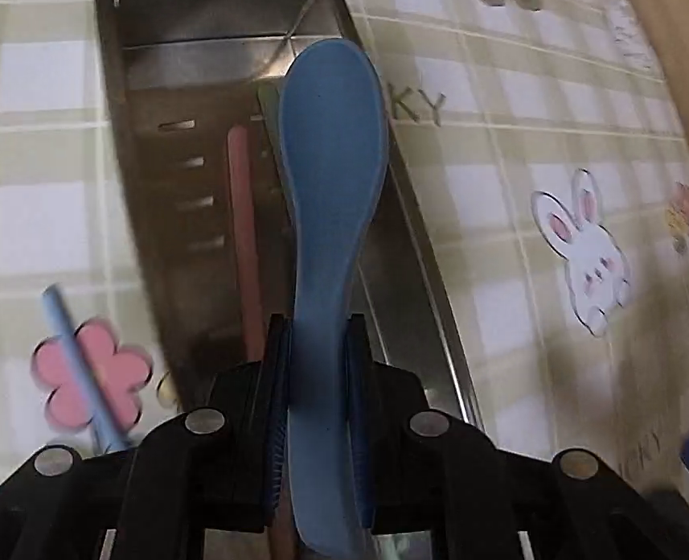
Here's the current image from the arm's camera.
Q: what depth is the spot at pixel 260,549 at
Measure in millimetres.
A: 166 mm
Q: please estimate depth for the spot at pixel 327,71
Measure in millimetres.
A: 138 mm
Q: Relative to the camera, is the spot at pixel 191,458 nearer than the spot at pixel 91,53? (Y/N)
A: Y
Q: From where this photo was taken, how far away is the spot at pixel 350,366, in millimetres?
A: 107 mm
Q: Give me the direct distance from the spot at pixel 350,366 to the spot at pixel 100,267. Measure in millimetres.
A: 101 mm
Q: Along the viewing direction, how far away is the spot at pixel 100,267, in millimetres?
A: 157 mm
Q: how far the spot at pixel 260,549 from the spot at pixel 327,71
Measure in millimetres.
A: 170 mm
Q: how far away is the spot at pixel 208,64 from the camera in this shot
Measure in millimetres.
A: 184 mm
